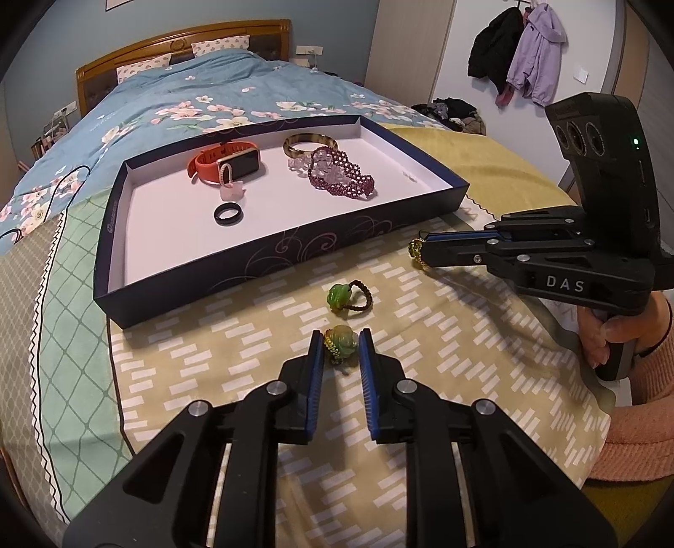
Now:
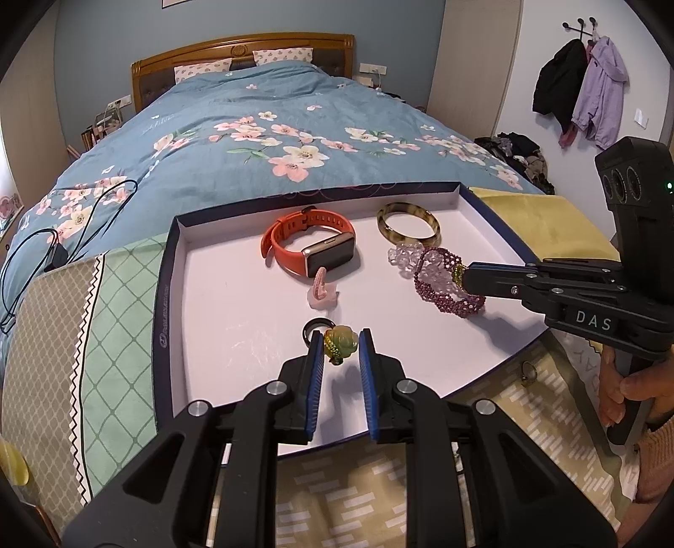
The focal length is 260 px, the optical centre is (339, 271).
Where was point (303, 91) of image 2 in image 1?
[239, 76]
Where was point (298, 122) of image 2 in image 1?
[232, 101]
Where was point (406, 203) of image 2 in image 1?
[310, 133]
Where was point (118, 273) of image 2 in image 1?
[78, 216]
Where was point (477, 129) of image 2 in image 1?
[412, 96]
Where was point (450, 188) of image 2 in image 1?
[352, 120]
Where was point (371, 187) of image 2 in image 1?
[277, 122]
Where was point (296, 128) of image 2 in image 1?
[230, 106]
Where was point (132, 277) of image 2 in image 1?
[89, 215]
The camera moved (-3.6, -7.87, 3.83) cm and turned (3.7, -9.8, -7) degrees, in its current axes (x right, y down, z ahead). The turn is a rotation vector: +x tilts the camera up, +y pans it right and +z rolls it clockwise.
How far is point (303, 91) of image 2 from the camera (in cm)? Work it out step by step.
Same point in image 1: (239, 76)
Lens distortion: too large to triangulate
Depth by eye ≈ 122.9 cm
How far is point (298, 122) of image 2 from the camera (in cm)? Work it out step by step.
Same point in image 1: (232, 101)
Lens distortion: too large to triangulate
Depth by eye ≈ 70.3 cm
